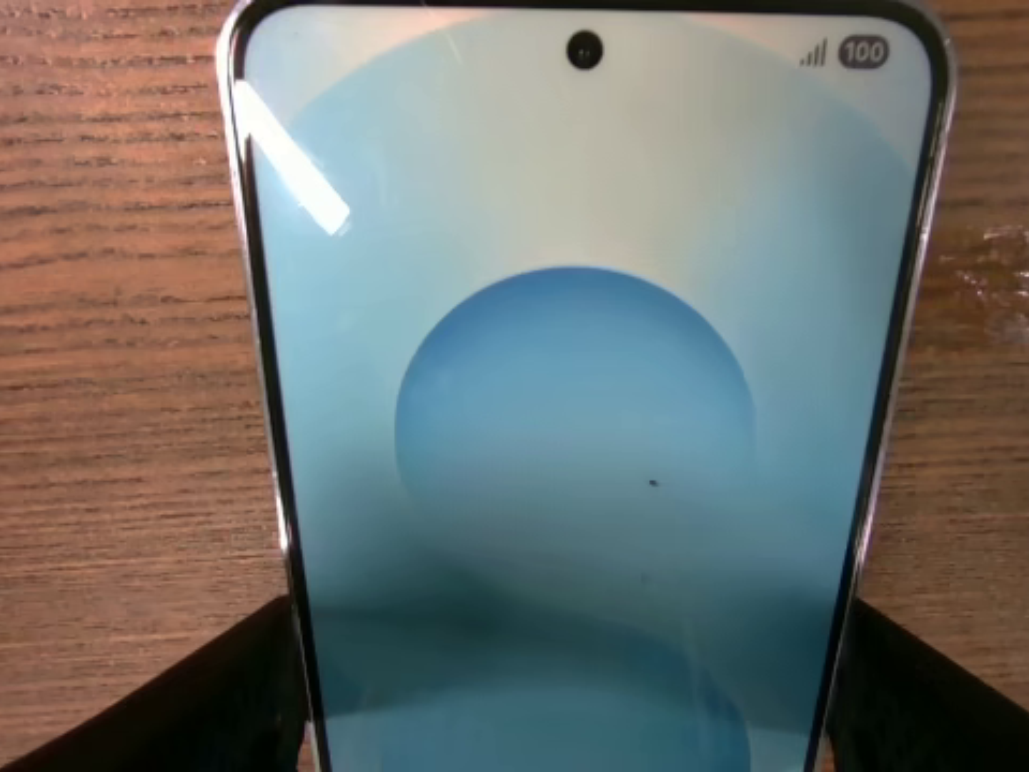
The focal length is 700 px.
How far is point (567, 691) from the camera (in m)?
0.086
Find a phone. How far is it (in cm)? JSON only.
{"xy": [584, 200], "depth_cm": 6.8}
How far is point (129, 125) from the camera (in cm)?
8.6
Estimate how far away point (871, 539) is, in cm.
10.7
